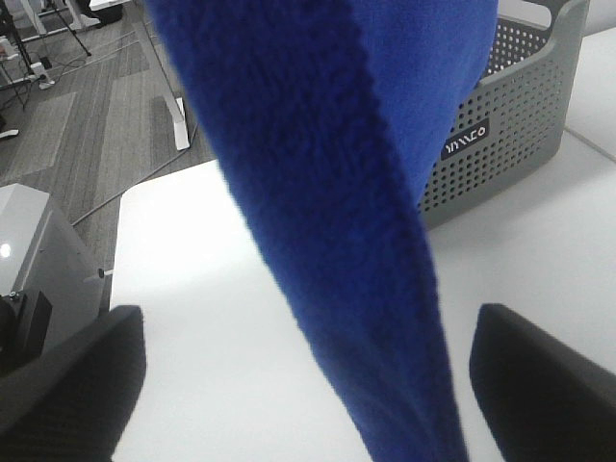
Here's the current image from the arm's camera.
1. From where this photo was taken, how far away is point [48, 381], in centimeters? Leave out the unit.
8.1
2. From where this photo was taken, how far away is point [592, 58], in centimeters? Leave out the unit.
69.7
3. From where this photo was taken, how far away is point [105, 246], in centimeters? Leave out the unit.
162.2
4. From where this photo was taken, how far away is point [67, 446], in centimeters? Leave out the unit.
8.5
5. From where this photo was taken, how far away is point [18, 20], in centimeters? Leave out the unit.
353.4
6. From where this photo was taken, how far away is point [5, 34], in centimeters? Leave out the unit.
295.6
